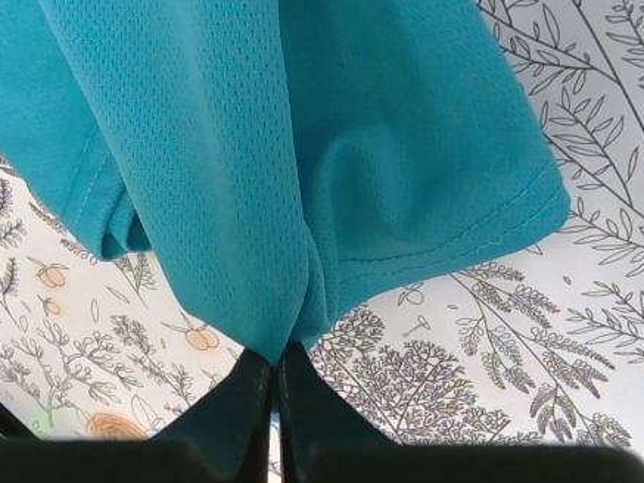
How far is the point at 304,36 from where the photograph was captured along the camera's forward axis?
0.14 meters

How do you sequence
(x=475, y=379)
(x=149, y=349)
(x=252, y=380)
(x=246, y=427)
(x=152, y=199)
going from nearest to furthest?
(x=246, y=427), (x=252, y=380), (x=152, y=199), (x=475, y=379), (x=149, y=349)

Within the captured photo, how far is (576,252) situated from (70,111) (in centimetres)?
15.4

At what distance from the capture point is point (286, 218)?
0.12m

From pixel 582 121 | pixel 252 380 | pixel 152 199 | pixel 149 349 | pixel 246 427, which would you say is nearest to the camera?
pixel 246 427

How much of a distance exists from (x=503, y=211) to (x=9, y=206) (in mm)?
181

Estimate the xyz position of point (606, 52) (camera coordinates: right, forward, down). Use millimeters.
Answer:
(65, 138, -43)

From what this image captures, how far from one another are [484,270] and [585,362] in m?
0.05

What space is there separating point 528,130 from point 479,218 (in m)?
0.03

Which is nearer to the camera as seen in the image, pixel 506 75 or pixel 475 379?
pixel 506 75

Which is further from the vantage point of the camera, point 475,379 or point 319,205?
point 475,379

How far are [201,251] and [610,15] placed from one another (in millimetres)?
104

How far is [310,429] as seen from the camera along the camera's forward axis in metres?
0.08

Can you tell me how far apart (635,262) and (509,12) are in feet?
0.26

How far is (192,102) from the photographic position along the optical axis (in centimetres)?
11.2

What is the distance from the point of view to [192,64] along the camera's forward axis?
0.11 metres

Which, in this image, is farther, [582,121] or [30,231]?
[30,231]

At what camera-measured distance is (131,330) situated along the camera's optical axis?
0.24 m

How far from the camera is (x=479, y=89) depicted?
13.7cm

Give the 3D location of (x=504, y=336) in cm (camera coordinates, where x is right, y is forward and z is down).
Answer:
(5.9, 19.0, 3.1)

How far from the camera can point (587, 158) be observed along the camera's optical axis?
0.15 meters

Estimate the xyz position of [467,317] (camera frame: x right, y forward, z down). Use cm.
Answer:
(4.7, 19.0, 2.5)

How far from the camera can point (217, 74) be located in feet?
0.35
